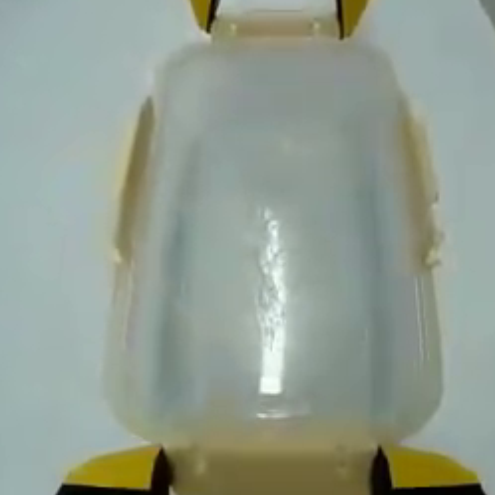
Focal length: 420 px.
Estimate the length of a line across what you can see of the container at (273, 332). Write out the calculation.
Physical span ≈ 15.5 cm
Edges: (118, 263), (434, 258)
Span in the image = sqrt((434 - 118)^2 + (263 - 258)^2) = 316 px
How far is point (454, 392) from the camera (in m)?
0.186
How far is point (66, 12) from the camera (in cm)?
30.7
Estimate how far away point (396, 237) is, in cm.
20.0
